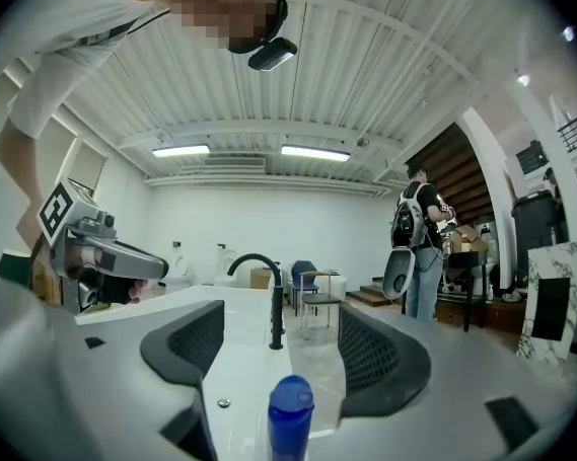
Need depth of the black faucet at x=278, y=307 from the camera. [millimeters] 427 millimeters.
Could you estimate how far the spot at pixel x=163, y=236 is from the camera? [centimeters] 308.0 centimeters.
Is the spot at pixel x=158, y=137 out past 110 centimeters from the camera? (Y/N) Y.
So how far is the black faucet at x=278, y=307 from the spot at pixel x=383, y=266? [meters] 3.980 meters.
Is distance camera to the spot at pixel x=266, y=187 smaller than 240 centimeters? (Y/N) N.
